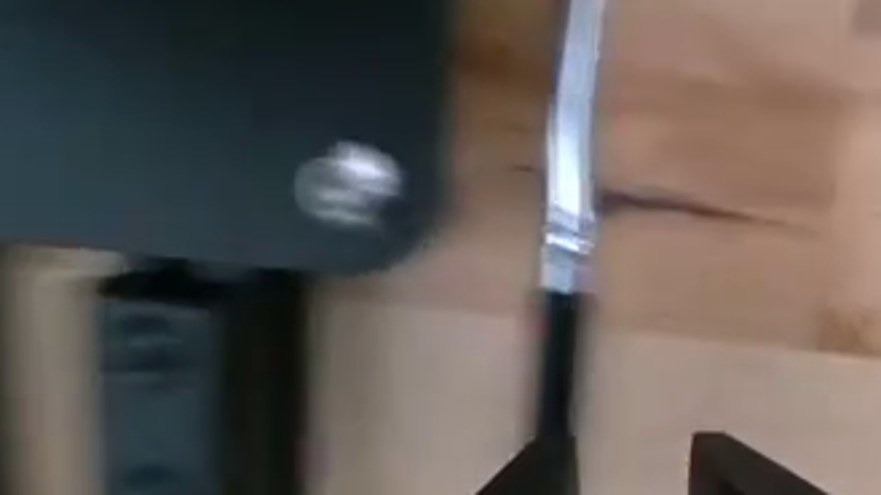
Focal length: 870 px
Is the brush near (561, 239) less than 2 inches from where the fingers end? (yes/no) Yes.
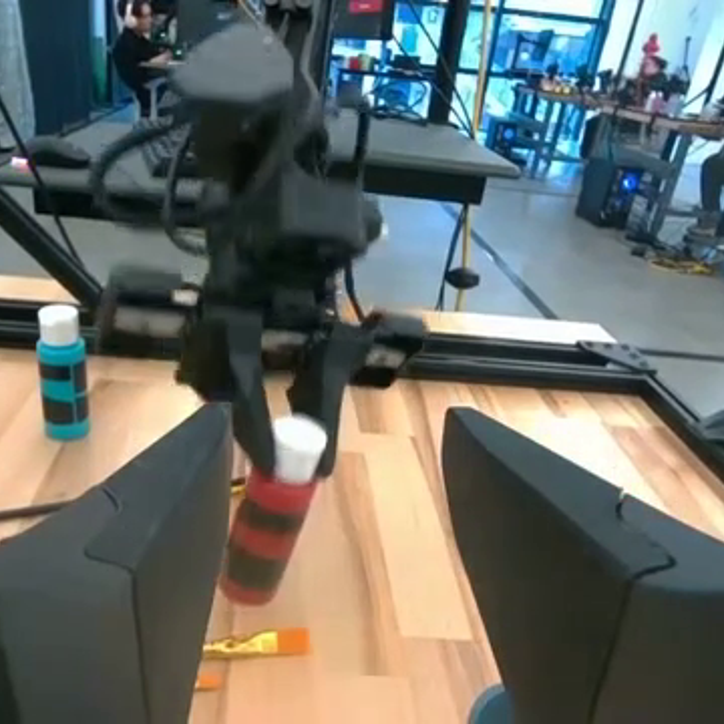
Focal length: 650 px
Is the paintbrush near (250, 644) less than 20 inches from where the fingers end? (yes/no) Yes.
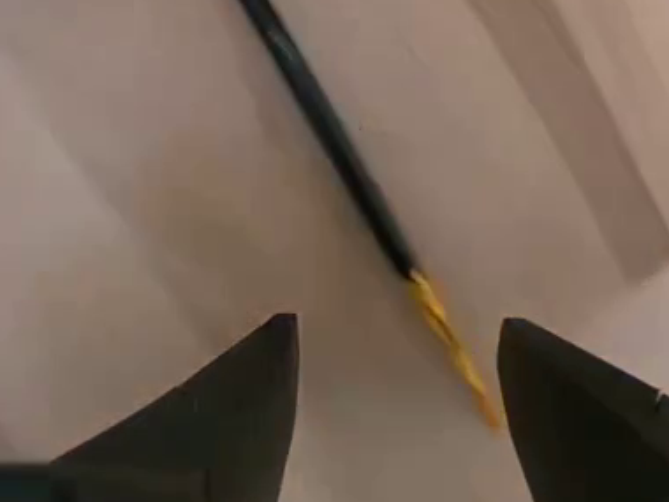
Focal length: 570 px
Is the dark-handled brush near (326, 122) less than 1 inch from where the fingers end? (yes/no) No.
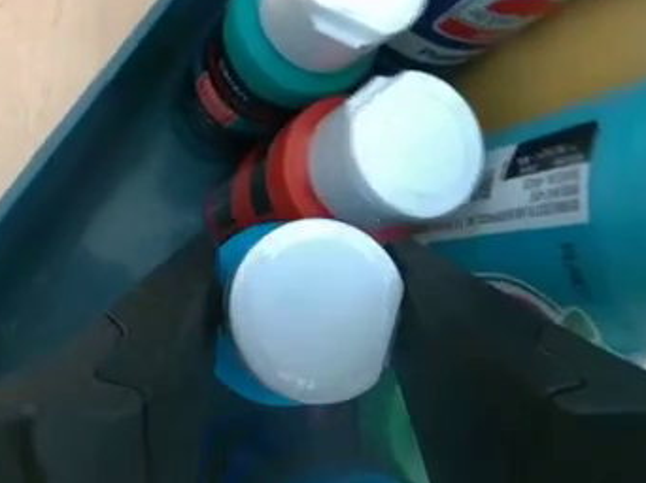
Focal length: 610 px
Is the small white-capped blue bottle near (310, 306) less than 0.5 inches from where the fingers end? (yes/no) No.
